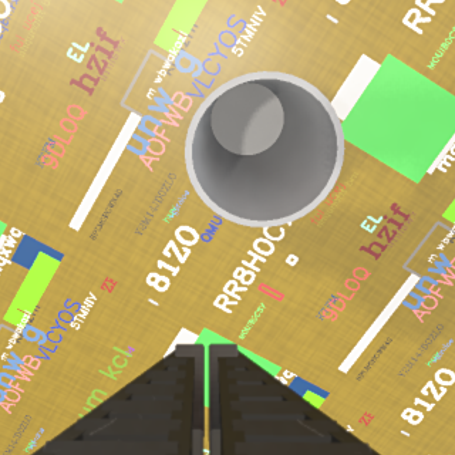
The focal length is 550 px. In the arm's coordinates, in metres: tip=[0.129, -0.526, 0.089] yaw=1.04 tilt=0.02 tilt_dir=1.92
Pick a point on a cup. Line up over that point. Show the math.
Cup: pixel (265, 148)
Going straight down, the gripper lands at: (201, 186)
Offset right in the image ≈ 0.038 m
Offset up in the image ≈ -0.002 m
Image right, in the arm's axes = (cos(yaw), sin(yaw)) = (cos(1.04), sin(1.04)) = (0.506, 0.862)
Image up, in the arm's axes = (-sin(yaw), cos(yaw)) = (-0.862, 0.506)
Move = offset right · image right + offset up · image up = 0.038 · (0.506, 0.862) + (-0.002) · (-0.862, 0.506) = (0.021, 0.032) m
New position = tip + move = (0.129, -0.526) + (0.021, 0.032) = (0.150, -0.494) m
Distance to move = √(0.021² + 0.032²) = 0.038 m
Lined up already (within 0.02 m)? 0.038 ≥ 0.02, so no
